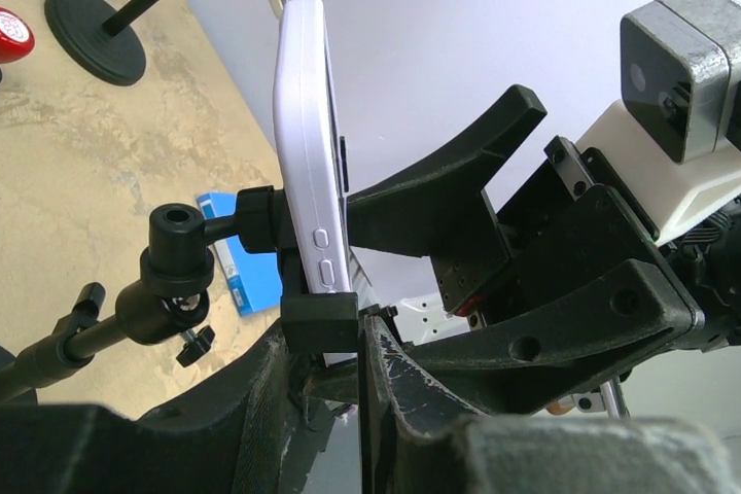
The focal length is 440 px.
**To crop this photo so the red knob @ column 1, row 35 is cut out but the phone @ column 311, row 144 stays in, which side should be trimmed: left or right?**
left

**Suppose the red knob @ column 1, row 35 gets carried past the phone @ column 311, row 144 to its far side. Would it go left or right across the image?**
right

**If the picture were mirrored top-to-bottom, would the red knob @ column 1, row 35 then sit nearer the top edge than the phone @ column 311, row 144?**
no

